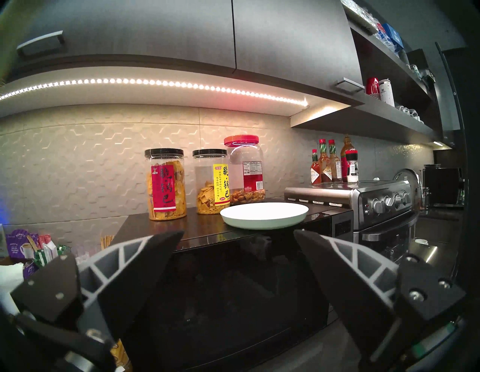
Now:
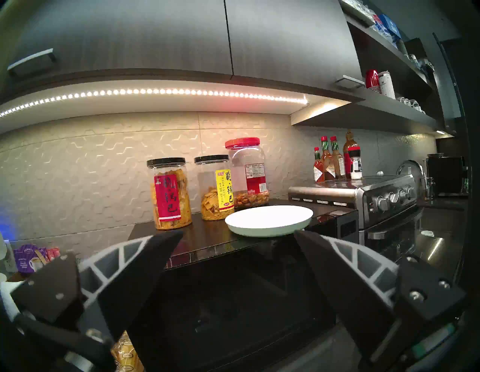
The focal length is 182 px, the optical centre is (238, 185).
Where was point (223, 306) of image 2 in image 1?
[213, 297]
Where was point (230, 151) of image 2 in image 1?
[228, 147]
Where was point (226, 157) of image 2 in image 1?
[225, 152]
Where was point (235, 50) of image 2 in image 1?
[239, 46]
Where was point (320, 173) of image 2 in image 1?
[317, 175]
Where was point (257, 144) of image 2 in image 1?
[256, 142]
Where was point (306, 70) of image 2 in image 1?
[307, 70]
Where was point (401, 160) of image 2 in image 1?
[398, 169]
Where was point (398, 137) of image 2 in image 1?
[396, 146]
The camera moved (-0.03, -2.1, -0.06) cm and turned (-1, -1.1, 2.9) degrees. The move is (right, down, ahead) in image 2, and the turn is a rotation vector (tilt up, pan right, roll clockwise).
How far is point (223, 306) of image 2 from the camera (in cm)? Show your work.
Match in image 1: (213, 297)
Lens distortion: too large to triangulate
Estimated depth ≈ 27.5 cm
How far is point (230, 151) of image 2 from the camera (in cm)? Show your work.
Match in image 1: (228, 147)
Lens distortion: small
With the camera's turn undone = (228, 147) rotated by (1, 1.1, -2.9) degrees = (229, 144)
Shift in y = 144 − 151 = -7 px, too small to triangulate
Estimated depth ≈ 61.5 cm
